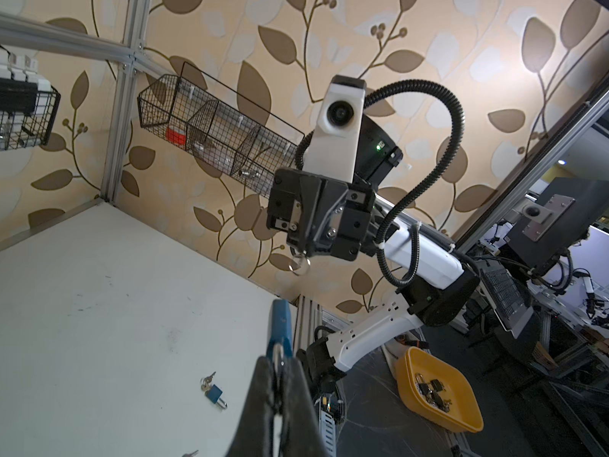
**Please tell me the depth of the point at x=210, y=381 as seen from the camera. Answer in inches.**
about 20.8 inches

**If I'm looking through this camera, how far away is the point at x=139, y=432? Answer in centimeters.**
about 40.6 centimeters

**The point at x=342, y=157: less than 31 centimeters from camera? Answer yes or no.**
yes

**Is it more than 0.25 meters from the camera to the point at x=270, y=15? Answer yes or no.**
yes

